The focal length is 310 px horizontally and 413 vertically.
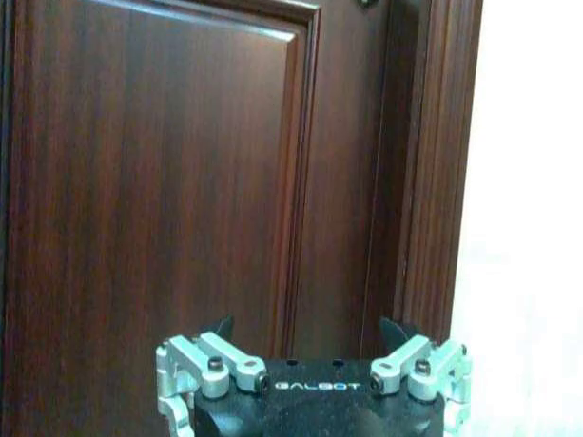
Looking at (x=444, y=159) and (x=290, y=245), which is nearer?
(x=444, y=159)

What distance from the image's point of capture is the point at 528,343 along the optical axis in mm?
439

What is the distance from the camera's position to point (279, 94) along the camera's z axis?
48.0 cm

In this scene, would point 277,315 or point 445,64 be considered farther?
point 277,315

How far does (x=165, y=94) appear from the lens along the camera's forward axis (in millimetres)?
454

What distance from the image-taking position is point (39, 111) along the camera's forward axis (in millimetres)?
428

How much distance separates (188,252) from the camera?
1.537ft

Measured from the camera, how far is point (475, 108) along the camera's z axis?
42.6cm

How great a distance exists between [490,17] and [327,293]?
1.228ft

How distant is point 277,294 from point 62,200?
326 mm

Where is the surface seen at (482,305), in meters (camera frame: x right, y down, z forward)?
(0.273, 0.093, 0.439)

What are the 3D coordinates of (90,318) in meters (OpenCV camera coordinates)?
(-0.293, 0.110, 0.449)

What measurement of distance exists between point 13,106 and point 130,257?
0.215 metres

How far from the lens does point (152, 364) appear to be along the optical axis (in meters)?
0.465

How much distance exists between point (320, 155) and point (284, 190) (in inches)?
2.81

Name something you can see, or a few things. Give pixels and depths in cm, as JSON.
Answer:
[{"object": "door panel", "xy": [154, 161], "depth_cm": 45.5}]

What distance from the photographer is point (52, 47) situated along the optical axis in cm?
42.8
